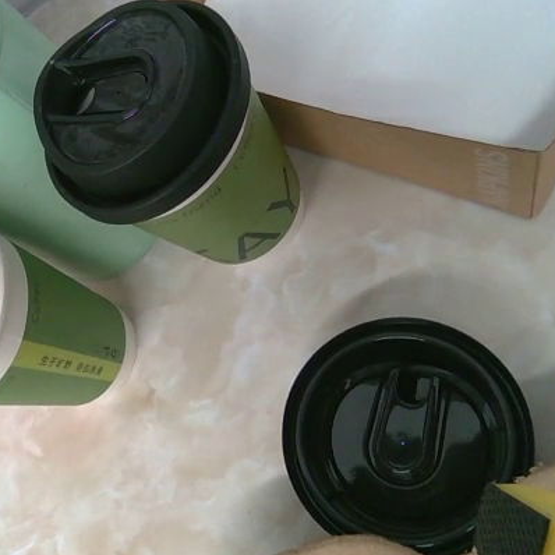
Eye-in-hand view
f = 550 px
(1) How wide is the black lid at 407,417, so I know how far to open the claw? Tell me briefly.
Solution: The width across the black lid at 407,417 works out to 3.5 inches.
